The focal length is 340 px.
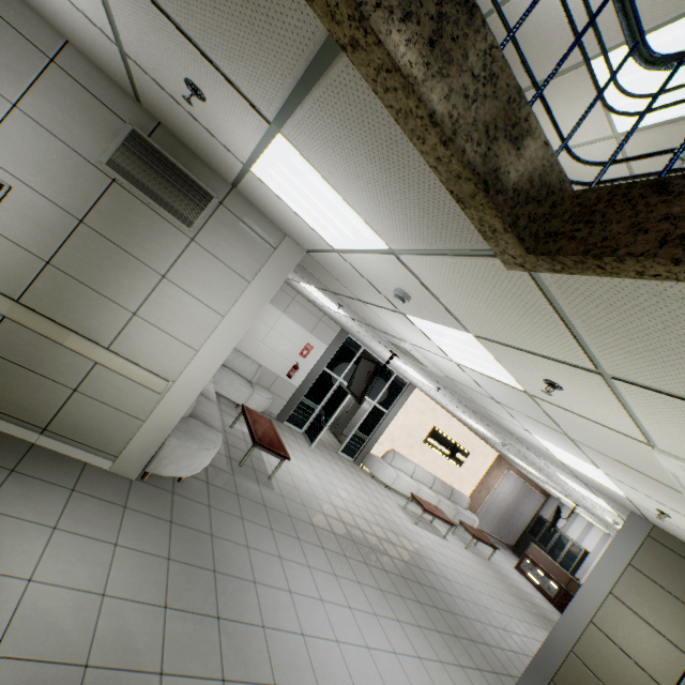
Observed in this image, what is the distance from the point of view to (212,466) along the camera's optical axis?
17.4 ft

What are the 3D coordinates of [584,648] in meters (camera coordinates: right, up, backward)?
(3.42, -4.31, -4.84)

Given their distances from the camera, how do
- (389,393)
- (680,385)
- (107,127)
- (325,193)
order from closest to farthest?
(680,385)
(325,193)
(107,127)
(389,393)

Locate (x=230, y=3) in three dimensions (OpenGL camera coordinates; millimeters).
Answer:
(-401, 1215, -1229)

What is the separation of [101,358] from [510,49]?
5.91m

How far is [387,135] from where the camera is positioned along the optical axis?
1.30 m

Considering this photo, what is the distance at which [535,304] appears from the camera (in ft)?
5.57

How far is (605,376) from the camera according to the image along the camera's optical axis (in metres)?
1.92

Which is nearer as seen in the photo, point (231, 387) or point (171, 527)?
point (171, 527)

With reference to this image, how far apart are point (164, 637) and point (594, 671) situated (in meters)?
5.65

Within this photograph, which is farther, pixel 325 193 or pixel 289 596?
pixel 289 596

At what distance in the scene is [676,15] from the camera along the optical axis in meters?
3.09

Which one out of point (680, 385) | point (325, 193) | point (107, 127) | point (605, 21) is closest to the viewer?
point (680, 385)

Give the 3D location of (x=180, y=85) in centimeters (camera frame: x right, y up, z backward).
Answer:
(-102, 162, -215)

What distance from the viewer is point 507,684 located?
17.4 feet

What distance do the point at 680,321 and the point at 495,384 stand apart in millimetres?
2720

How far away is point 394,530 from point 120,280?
7.77 m

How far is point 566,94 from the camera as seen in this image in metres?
4.23

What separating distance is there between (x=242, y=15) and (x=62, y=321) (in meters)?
3.29

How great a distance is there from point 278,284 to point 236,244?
633 mm

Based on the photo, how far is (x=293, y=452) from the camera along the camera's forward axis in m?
8.42

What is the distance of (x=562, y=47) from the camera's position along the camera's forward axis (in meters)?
3.85
